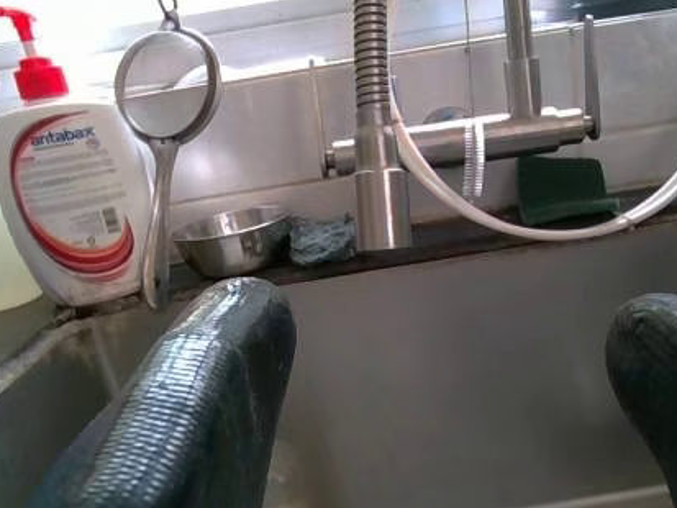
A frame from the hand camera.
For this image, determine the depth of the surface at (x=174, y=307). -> 0.463 m
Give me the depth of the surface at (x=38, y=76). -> 0.448 m
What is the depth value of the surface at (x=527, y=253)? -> 0.438 m
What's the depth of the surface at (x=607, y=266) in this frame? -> 0.438 m
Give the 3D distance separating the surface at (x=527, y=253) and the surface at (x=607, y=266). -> 0.058 m
